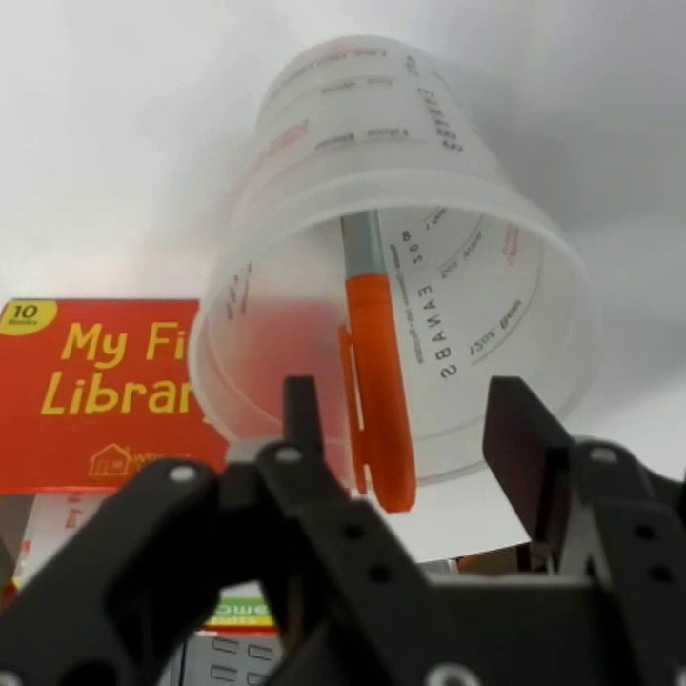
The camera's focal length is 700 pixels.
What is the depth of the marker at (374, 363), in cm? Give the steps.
Actual size ≈ 1.3 cm
Edges: (349, 367), (400, 360)
Size in the image = √((400 − 349)² + (367 − 360)²) = 51 px
Depth = focal length × actual size / size in the image = 700 × 1.3 / 51 = 17.8 cm
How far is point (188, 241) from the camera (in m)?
0.272
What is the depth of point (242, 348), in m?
0.197
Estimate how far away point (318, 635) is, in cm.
8.7
